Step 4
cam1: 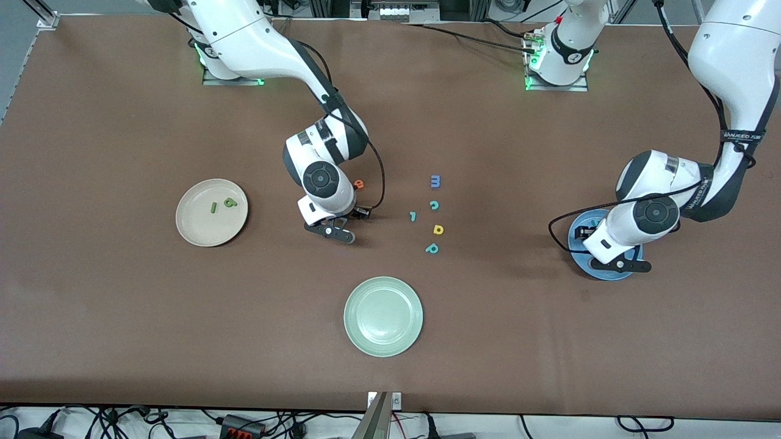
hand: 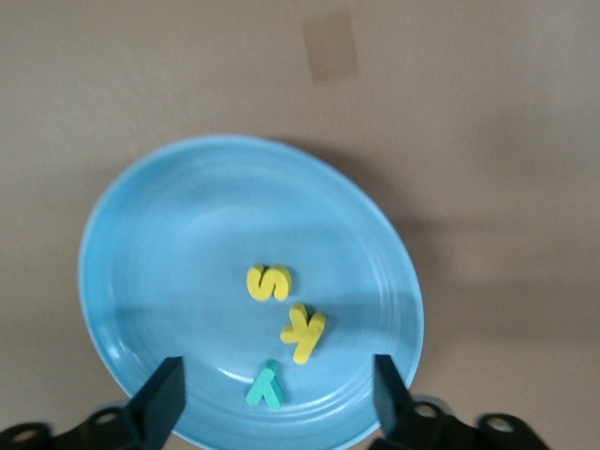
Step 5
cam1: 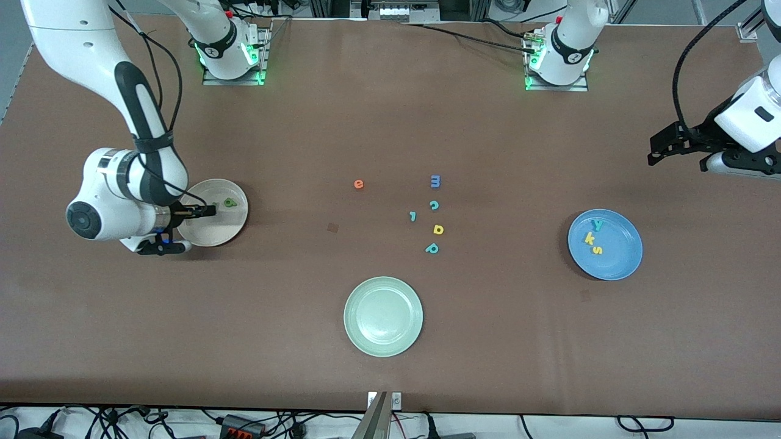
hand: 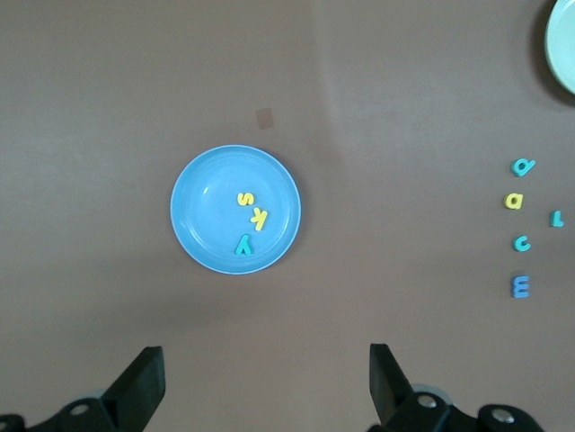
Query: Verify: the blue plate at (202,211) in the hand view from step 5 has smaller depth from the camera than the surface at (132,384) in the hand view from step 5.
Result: no
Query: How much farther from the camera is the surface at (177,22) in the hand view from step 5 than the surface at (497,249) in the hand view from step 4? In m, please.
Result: 0.333 m
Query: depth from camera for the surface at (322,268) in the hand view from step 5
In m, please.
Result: 0.569 m
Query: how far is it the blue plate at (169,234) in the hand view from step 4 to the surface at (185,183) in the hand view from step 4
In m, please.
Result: 0.035 m
